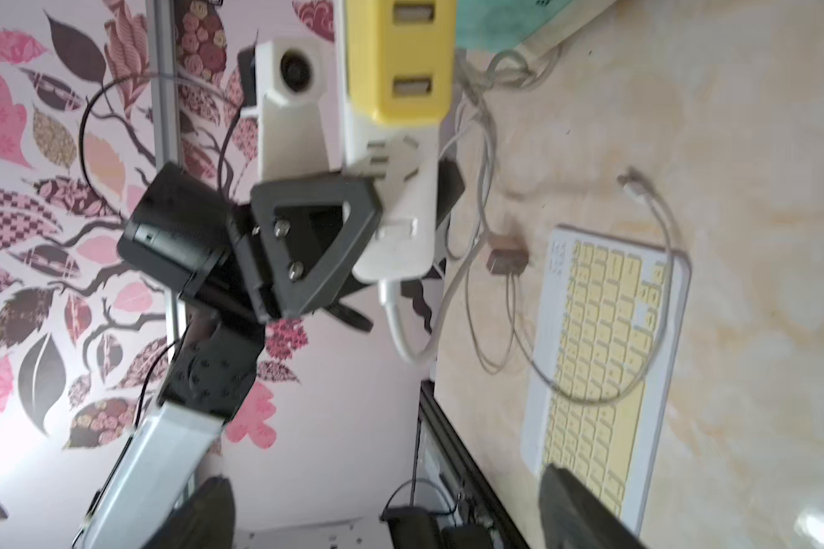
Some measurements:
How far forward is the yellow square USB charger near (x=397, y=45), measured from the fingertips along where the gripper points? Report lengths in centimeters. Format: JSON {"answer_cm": 6.9}
